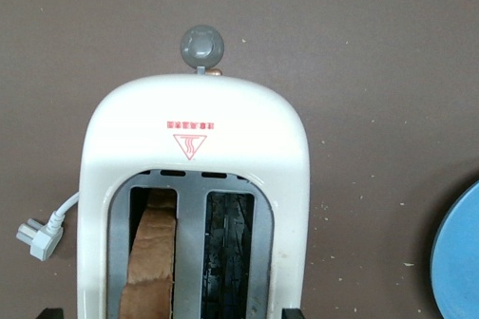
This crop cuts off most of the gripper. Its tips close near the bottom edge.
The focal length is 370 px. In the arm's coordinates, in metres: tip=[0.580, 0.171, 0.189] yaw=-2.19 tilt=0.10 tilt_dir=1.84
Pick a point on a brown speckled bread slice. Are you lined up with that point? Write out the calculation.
Brown speckled bread slice: at (146, 306)
Where the gripper would land: (173, 316)
Gap right in the picture ≈ -0.007 m
Gap up in the picture ≈ 0.017 m
Picture right, in the arm's axes = (cos(yaw), sin(yaw)) = (cos(-2.19), sin(-2.19)) = (-0.580, -0.814)
Picture up, in the arm's axes = (-sin(yaw), cos(yaw)) = (0.814, -0.580)
Move = gap right × picture right + gap up × picture up = -0.007 × (-0.580, -0.814) + 0.017 × (0.814, -0.580) = (0.018, -0.004) m
Target = tip + move = (0.580, 0.171) + (0.018, -0.004) = (0.598, 0.167) m
Distance to move = √(0.018² + (-0.004)²) = 0.018 m
Lined up (within 0.02 m)? 0.018 < 0.02, so yes
